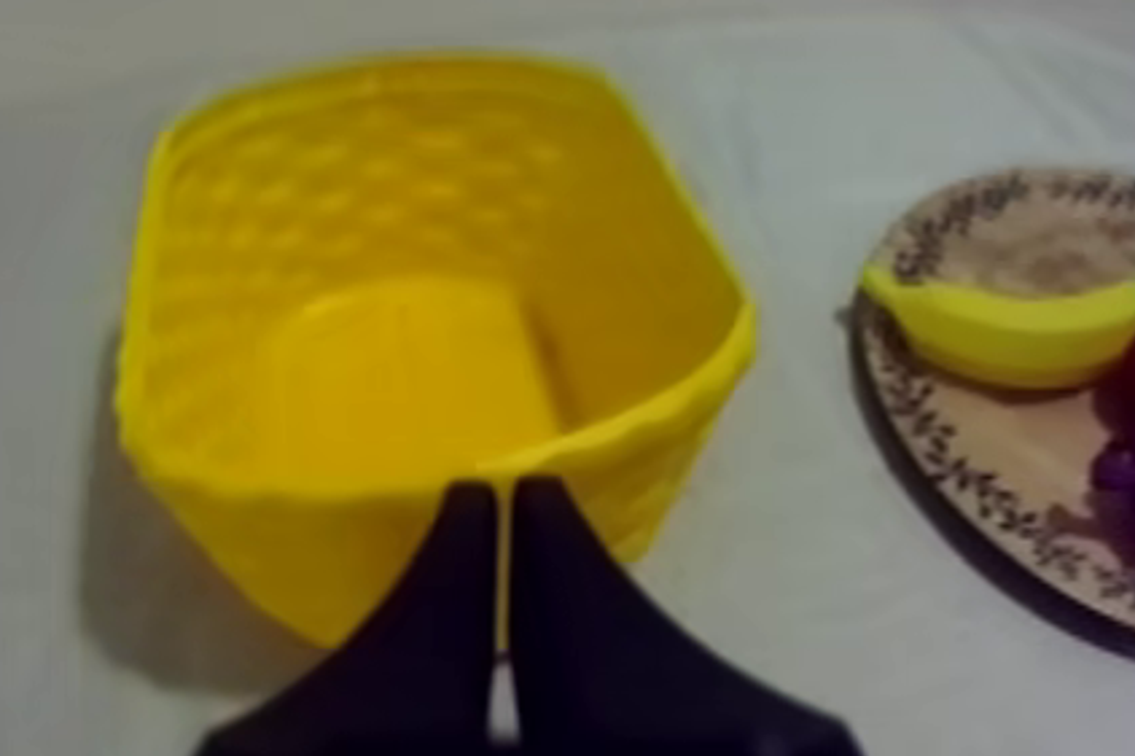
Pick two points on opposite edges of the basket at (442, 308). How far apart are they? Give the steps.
Real span ≈ 19.4 cm
Edges: (120, 416), (714, 245)
Span in pixels = √((714 − 120)² + (416 − 245)²) = 618 px
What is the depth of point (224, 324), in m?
0.441
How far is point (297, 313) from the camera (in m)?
0.479
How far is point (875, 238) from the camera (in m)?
0.514
